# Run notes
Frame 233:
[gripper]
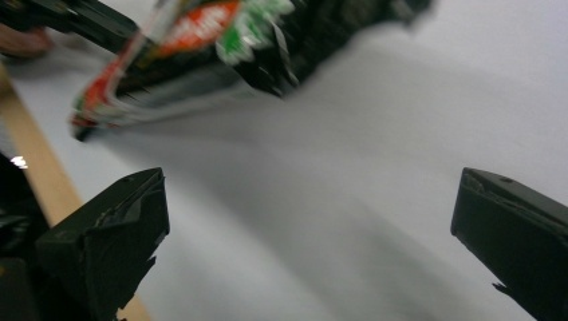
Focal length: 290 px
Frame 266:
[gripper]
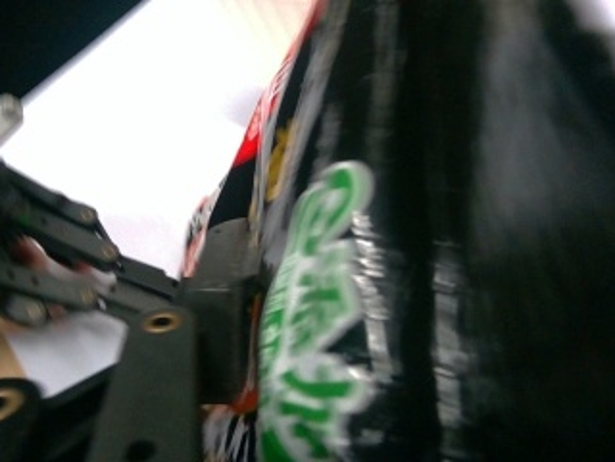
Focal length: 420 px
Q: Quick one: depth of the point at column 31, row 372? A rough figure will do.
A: 23 cm
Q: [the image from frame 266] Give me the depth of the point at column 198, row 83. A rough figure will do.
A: 33 cm
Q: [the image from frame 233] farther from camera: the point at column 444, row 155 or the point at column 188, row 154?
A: the point at column 188, row 154
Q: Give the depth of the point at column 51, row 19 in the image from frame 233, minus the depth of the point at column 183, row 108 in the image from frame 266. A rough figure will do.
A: -14 cm
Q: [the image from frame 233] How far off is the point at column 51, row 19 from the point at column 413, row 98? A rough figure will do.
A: 23 cm
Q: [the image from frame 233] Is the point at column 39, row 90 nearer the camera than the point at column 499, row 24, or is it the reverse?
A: the point at column 499, row 24
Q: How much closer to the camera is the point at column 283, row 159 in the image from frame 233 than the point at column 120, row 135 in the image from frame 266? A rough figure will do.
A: 16 cm
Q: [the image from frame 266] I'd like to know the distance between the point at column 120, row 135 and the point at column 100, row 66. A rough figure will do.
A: 12 cm
